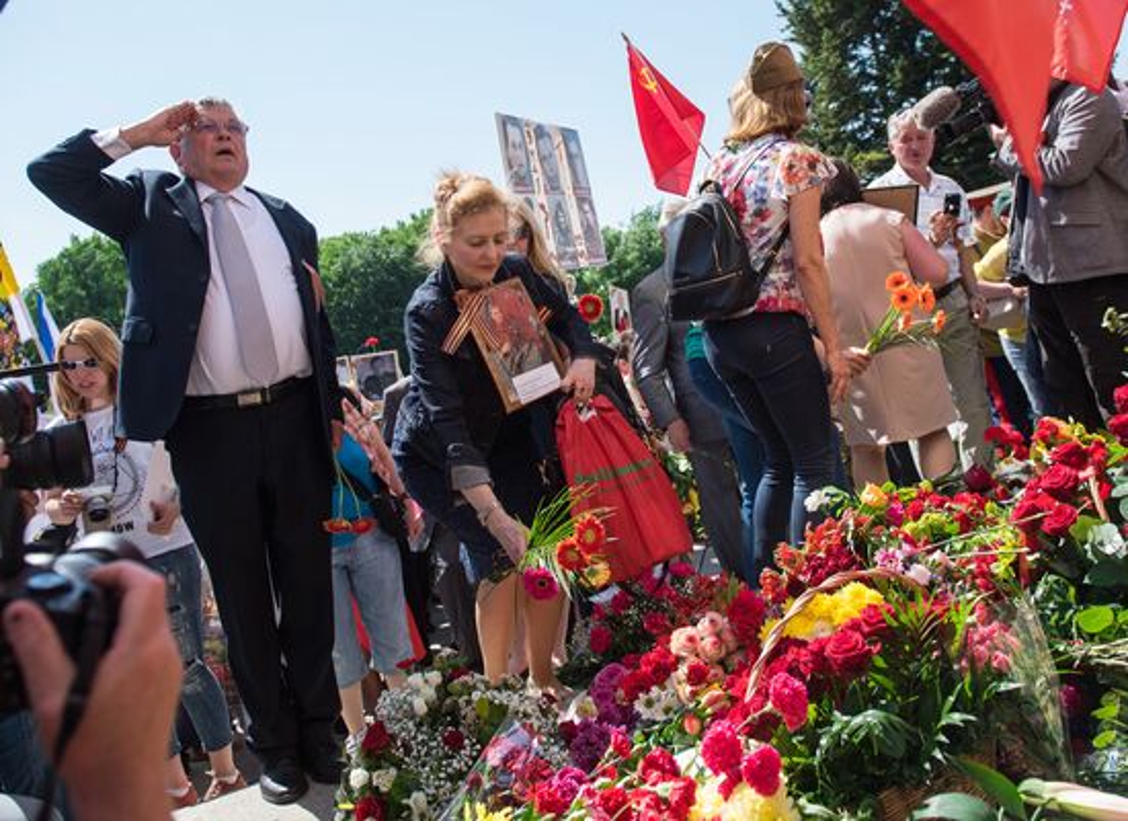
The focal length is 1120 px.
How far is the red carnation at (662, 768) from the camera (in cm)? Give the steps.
Edge pixels: (638, 770), (680, 770)
True span: about 7.2 cm
Span in the image = 680 - 638 = 42 px
Distance from the camera = focal length * true span / span in the image = 1120 * 7.2 / 42 = 192.0 cm
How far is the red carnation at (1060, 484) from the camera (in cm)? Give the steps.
Edge pixels: (1037, 481), (1079, 481)
True span: about 9.6 cm
Span in the image = 1079 - 1037 = 42 px
Distance from the camera = focal length * true span / span in the image = 1120 * 9.6 / 42 = 256.0 cm
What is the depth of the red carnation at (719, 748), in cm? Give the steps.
Edge pixels: (723, 721), (723, 774)
True span: about 8.3 cm
Span in the image = 774 - 721 = 53 px
Distance from the camera = focal length * true span / span in the image = 1120 * 8.3 / 53 = 175.4 cm
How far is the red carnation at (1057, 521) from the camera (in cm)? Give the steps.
Edge pixels: (1072, 505), (1046, 534)
True span: about 8.2 cm
Span in the image = sqrt((1072 - 1046)^2 + (534 - 505)^2) = 39 px
Distance from the camera = focal length * true span / span in the image = 1120 * 8.2 / 39 = 235.5 cm
